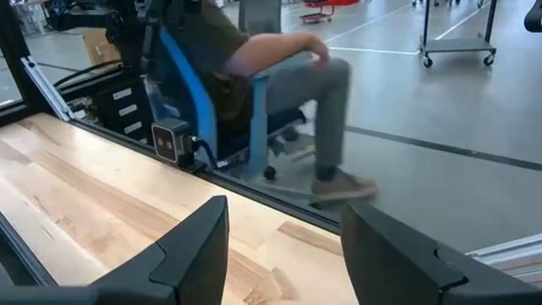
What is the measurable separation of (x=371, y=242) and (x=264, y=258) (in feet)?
0.73

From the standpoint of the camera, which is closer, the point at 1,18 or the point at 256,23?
the point at 1,18

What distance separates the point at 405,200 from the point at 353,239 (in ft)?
5.62

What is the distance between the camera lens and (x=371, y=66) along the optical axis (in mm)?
3333

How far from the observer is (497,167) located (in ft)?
6.11

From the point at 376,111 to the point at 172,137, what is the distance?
2.26m

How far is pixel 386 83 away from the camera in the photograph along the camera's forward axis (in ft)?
9.68

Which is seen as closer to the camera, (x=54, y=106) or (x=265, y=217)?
(x=265, y=217)

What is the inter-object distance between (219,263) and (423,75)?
10.679 feet

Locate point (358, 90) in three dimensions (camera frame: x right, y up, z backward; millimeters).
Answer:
(678, 485, -2889)

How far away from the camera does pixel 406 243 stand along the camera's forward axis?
76 mm

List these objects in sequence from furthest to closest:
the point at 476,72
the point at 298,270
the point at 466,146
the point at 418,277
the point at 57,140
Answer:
the point at 476,72 > the point at 466,146 > the point at 57,140 > the point at 298,270 > the point at 418,277

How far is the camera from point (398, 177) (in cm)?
186.4

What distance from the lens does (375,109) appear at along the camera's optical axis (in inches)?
100.65

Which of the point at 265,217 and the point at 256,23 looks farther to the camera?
the point at 256,23

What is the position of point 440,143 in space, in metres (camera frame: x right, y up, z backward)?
(0.949, 0.051, -2.095)

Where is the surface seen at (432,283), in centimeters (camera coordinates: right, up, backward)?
(2.7, -2.2, -6.3)

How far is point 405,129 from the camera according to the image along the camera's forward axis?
2279mm

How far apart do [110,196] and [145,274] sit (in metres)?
0.40

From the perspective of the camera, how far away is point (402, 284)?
0.238 ft

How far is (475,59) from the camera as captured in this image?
128.14 inches

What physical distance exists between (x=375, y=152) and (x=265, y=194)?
178.8 centimetres

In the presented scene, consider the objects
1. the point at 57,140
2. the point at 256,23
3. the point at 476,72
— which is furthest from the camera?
the point at 476,72
